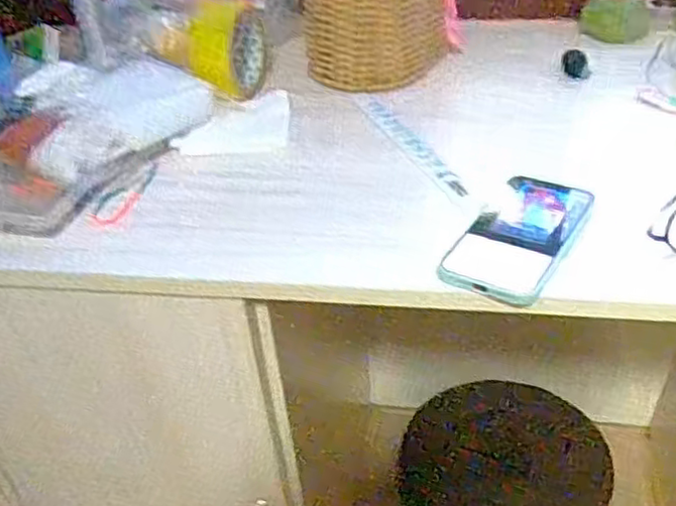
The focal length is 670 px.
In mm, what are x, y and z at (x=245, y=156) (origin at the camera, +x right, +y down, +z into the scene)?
(-95, -94, 737)

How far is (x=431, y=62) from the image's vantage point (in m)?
0.864

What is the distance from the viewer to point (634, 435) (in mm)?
1349

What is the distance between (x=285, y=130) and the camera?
76.5 cm

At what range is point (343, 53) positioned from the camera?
839mm

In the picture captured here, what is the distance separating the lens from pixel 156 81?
2.594 feet

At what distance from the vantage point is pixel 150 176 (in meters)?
0.692

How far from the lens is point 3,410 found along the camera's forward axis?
813mm

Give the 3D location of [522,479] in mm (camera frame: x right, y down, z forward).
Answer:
(363, 447, 1246)

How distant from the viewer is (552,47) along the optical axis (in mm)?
885

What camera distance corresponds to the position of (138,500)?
3.379 ft

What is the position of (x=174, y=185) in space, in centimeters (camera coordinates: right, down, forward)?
(-16.0, -6.0, 69.3)

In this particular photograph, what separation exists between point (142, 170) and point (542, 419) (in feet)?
3.041

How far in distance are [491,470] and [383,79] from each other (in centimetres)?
80.5
